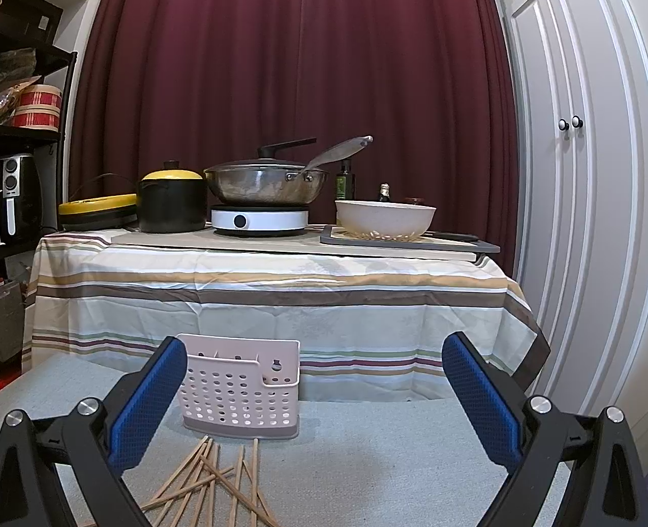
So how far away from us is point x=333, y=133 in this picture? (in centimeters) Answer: 103.1 cm
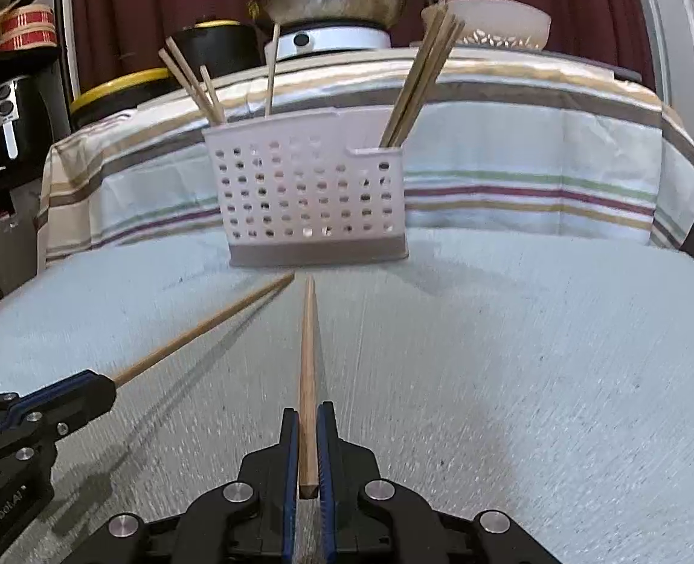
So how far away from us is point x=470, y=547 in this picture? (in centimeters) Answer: 5.9 cm
